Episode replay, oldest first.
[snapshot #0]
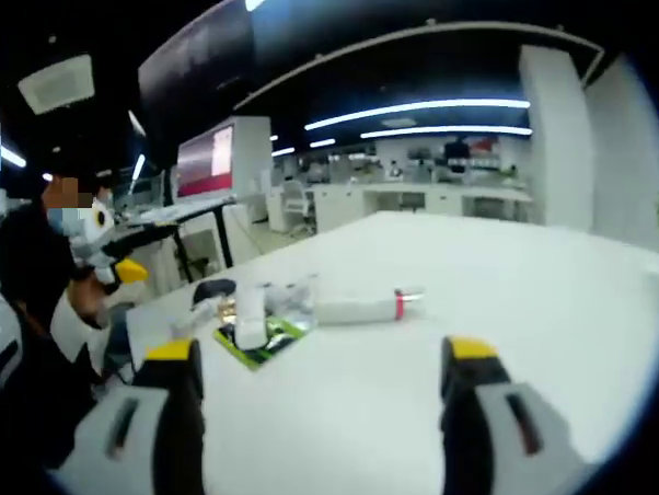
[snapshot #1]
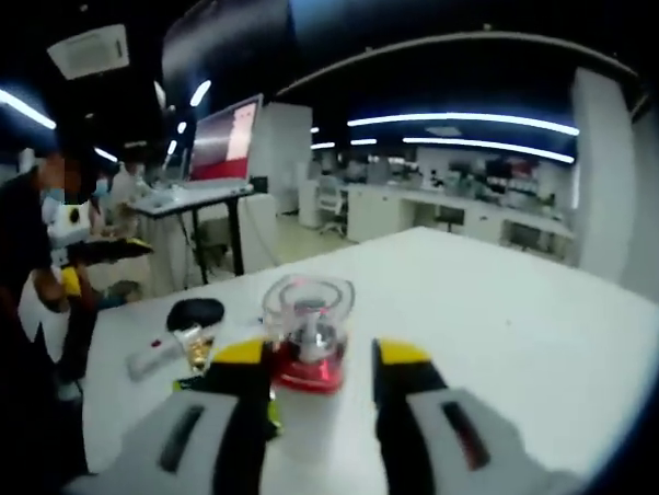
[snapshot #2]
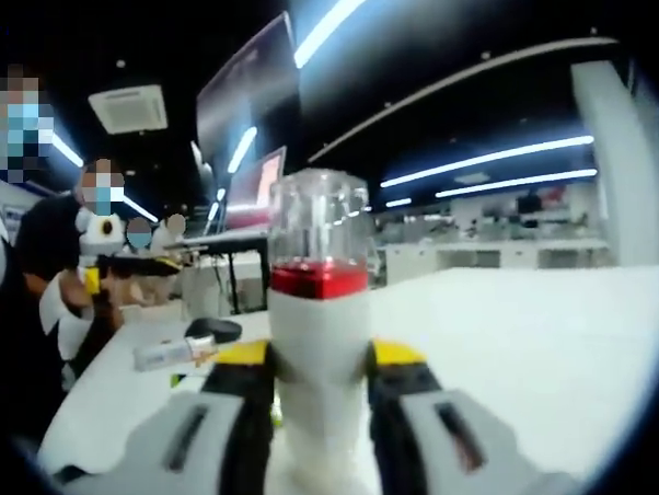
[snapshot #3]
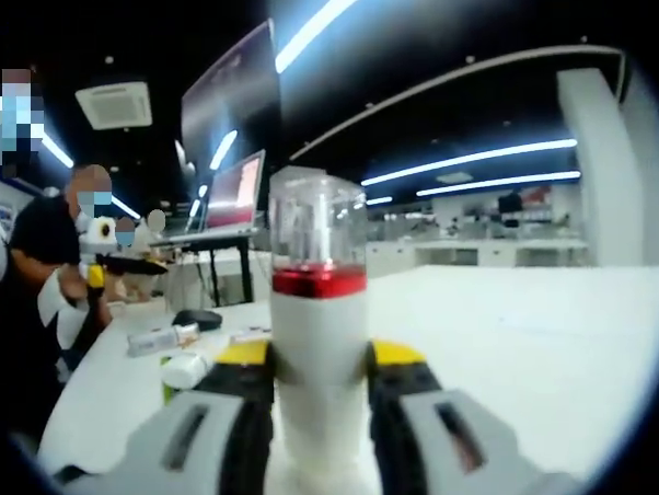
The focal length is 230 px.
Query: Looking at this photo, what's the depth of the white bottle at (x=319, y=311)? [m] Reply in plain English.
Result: Its depth is about 0.09 metres.
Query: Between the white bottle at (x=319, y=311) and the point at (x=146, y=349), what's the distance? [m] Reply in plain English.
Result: The distance is about 0.31 metres.
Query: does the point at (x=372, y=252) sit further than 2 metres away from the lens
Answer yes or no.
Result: yes
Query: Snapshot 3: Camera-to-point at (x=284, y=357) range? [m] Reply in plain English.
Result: That's 0.10 metres.
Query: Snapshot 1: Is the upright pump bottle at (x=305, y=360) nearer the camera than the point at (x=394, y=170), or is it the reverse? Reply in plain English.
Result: The upright pump bottle at (x=305, y=360) is nearer.
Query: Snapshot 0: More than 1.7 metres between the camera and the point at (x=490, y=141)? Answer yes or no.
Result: yes
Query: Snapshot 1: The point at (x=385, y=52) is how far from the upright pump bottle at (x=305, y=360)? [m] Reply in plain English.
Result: Best guess: 3.22 metres.
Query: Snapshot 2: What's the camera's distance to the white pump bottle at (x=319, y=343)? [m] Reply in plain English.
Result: About 0.09 metres from the camera.
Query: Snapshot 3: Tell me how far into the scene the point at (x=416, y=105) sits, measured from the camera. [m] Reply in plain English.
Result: Somewhere near 2.64 metres.
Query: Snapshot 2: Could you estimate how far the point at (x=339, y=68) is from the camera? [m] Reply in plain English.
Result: Maybe 2.00 metres.
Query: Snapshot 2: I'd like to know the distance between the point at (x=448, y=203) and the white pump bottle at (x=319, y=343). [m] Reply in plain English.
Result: Just about 5.50 metres.
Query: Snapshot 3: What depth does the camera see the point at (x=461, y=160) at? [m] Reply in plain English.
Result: I'd estimate 3.91 metres.
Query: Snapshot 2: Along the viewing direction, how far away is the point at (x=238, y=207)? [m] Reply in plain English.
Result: About 0.75 metres from the camera.
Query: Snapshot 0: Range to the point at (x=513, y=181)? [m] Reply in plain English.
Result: It's about 3.19 metres away.
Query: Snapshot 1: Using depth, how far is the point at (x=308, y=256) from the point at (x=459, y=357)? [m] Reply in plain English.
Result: Just about 2.43 metres.
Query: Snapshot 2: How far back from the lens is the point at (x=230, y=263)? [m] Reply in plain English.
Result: Somewhere near 1.47 metres.
